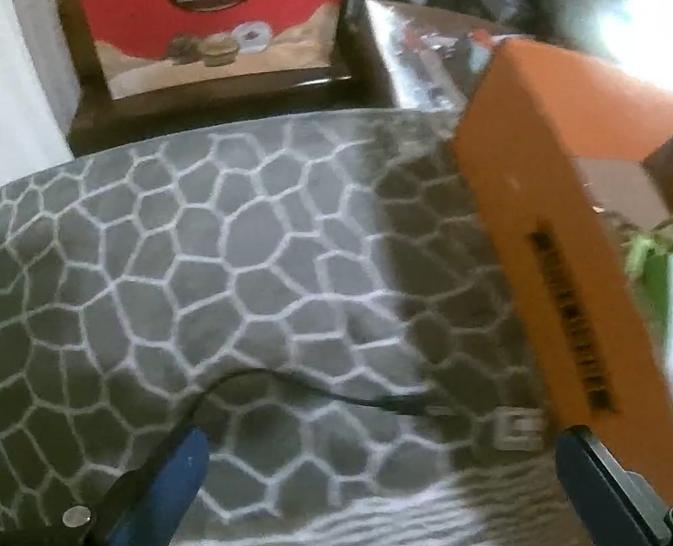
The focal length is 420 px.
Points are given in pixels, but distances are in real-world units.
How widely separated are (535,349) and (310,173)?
164mm

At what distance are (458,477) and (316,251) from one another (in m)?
0.14

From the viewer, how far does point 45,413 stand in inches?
6.64

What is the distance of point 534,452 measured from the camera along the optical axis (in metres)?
0.18

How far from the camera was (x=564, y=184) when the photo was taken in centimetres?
15.9

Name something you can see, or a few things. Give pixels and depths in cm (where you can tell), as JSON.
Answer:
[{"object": "thin black cable", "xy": [317, 391]}, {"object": "box", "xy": [561, 239], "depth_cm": 16.9}]

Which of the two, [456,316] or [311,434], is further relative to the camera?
[456,316]

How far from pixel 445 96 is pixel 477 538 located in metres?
0.55

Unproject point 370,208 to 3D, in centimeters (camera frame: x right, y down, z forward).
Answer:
(2.0, -3.8, 24.0)

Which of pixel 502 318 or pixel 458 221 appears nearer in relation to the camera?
pixel 502 318

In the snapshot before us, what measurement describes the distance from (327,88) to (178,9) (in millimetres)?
250

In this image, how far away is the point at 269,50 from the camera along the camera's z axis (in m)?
0.52

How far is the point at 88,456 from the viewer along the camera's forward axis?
16.3 centimetres

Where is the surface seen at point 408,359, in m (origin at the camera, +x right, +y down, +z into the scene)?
(0.035, 0.043, 0.202)

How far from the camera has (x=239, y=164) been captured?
0.24m

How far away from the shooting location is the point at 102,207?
0.731 feet

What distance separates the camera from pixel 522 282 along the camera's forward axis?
209mm

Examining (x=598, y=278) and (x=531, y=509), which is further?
(x=531, y=509)
